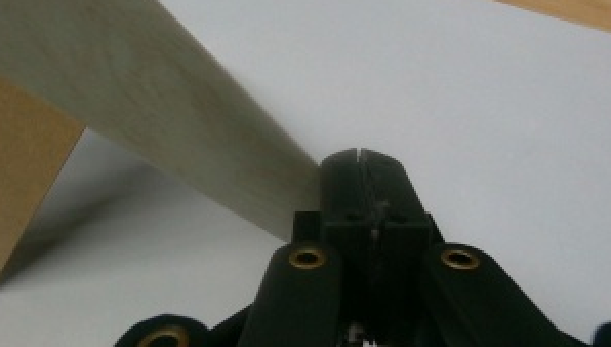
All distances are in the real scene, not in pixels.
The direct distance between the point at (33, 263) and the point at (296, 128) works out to 15.8 cm.
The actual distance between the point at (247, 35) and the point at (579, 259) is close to 26.8 cm.
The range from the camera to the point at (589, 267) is 18.7 cm.
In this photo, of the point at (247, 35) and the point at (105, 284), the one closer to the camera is the point at (105, 284).
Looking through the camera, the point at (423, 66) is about 29.1 cm away.
